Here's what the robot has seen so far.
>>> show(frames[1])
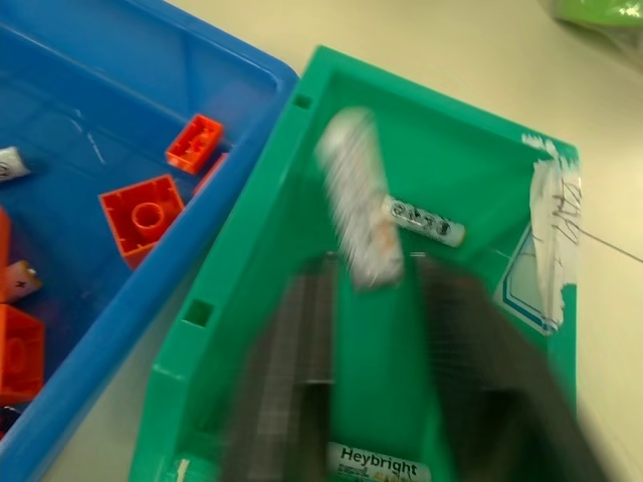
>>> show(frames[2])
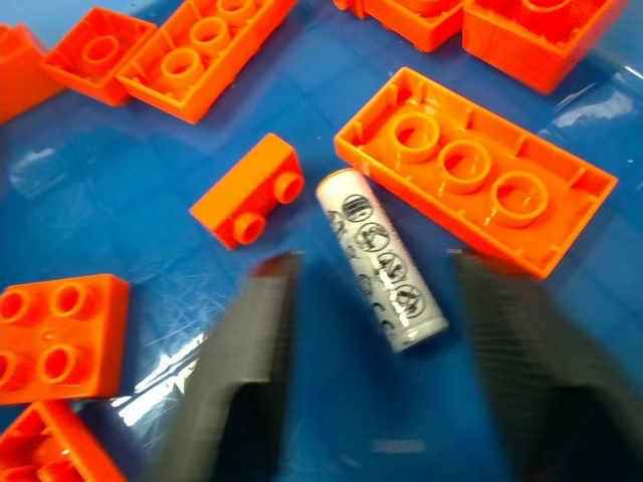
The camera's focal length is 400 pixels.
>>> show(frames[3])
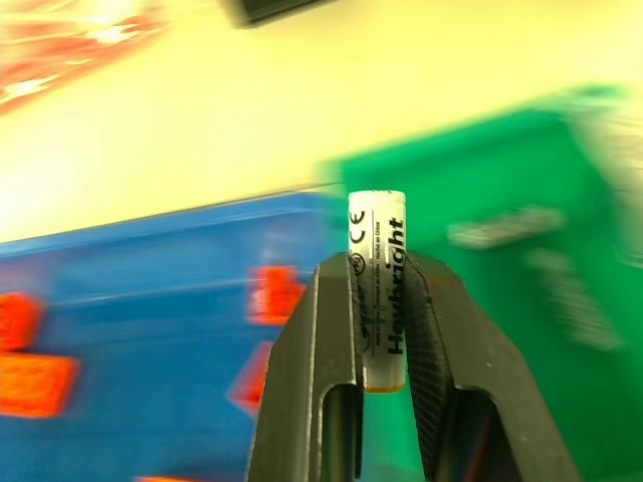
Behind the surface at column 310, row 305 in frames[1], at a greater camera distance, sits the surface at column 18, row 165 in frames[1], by 4.8 inches.
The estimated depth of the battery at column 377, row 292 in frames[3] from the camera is 3.4 inches.
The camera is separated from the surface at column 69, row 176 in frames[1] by 7.9 inches.
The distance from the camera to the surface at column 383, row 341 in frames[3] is 3.4 inches.
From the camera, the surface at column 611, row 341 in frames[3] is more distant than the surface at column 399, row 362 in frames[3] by 3.2 inches.
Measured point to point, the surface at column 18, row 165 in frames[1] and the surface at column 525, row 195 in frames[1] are 9.5 inches apart.
